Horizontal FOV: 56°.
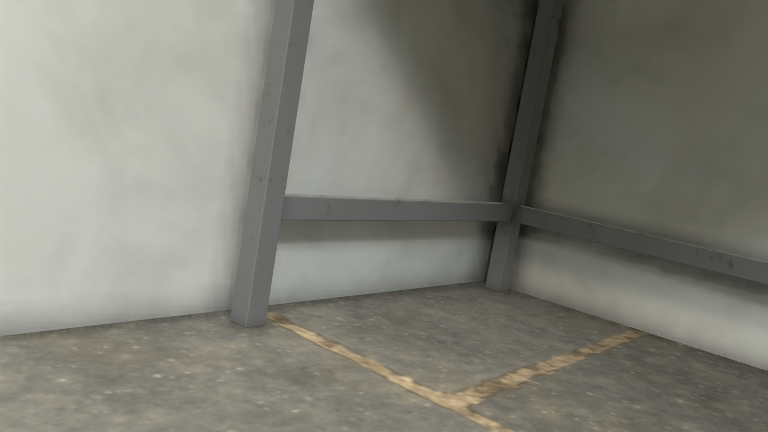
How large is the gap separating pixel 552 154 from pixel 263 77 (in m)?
0.709

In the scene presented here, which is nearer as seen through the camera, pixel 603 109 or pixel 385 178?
pixel 385 178

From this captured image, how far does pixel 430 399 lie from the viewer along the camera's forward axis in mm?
843

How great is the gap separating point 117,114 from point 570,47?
3.125 ft

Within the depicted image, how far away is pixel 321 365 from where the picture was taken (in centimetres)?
89.1

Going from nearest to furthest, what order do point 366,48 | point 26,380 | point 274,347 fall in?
point 26,380
point 274,347
point 366,48

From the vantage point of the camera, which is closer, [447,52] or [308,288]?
[308,288]

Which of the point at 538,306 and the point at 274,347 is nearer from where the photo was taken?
the point at 274,347

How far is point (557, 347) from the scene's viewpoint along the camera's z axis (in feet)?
3.783

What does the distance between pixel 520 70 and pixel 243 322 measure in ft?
2.804

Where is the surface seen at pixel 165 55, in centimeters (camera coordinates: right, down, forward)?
(-27.1, -19.9, 89.1)

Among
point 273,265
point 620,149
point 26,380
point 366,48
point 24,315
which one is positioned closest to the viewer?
point 26,380

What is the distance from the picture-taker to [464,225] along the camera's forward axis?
1.487m

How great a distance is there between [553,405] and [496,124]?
744 millimetres

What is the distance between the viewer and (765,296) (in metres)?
1.233

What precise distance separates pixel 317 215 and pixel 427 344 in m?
0.248

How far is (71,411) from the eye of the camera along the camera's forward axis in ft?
2.170

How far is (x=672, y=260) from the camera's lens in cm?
127.8

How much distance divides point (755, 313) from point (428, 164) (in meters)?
0.628

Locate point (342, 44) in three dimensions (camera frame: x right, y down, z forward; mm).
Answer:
(-64, -266, 1116)

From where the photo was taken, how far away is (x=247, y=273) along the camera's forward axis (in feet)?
3.218

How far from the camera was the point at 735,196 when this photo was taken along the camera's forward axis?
1.265 m

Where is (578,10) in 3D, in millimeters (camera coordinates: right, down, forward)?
(394, -417, 1456)
